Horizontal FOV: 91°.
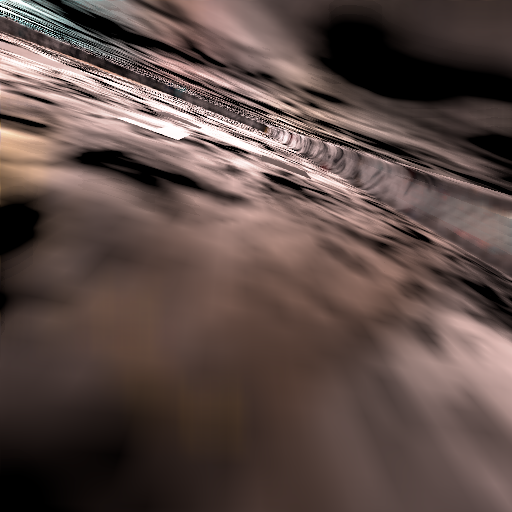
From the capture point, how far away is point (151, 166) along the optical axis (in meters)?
0.069

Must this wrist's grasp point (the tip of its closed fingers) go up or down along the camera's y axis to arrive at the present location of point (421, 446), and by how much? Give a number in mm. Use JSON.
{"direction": "down", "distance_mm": 19}

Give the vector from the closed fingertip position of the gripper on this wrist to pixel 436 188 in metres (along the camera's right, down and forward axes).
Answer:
(0.137, -0.045, 0.024)

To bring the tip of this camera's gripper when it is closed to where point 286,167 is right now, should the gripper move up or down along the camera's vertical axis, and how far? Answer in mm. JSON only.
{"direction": "up", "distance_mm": 63}

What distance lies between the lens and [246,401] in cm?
2.1

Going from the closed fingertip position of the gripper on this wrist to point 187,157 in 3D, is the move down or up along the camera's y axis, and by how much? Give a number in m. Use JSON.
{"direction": "up", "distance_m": 0.036}

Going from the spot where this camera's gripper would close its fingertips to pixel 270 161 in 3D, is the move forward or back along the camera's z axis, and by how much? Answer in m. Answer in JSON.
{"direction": "forward", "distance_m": 0.032}

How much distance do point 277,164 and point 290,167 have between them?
0.058ft

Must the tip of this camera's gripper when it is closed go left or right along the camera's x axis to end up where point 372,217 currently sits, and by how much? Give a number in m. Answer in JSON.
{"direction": "right", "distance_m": 0.070}

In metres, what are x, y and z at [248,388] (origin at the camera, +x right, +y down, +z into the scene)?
(-0.001, 0.011, 0.022)

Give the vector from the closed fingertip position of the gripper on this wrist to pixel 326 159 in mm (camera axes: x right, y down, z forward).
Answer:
(118, -143, 225)

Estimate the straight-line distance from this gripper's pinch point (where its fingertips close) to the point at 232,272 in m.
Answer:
0.114

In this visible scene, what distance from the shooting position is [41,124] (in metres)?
0.067

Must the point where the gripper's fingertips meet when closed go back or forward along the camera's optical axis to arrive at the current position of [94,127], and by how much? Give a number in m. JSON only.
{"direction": "back", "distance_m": 0.065}

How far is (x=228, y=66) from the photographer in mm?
69

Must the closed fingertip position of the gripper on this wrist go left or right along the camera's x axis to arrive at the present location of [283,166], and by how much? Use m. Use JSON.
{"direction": "right", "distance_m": 0.032}

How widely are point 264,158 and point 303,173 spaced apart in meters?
0.032

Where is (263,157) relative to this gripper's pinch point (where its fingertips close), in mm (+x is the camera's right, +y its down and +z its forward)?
(18, -73, 39)

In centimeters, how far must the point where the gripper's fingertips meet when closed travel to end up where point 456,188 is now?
14.3
